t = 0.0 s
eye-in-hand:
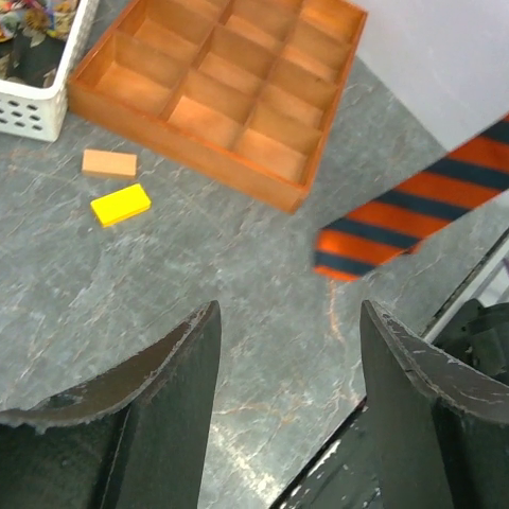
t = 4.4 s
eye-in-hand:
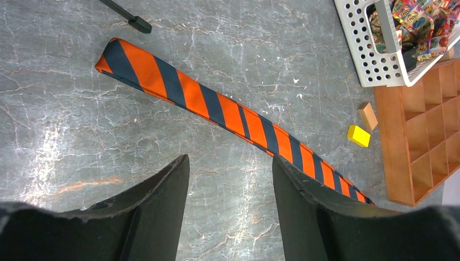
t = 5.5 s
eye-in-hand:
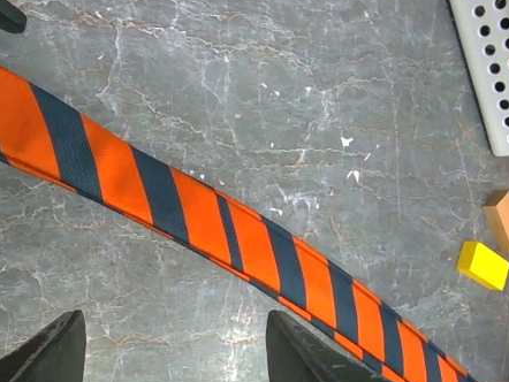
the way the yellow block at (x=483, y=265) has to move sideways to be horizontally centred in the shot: left.
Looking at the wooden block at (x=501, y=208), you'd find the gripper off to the left in this shot.
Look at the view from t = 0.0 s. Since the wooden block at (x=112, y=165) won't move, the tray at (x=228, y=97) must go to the left in the image to meet it.
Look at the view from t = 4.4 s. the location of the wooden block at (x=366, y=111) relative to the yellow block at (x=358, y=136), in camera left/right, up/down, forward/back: 2.0 cm right, 4.5 cm up and 1.0 cm forward
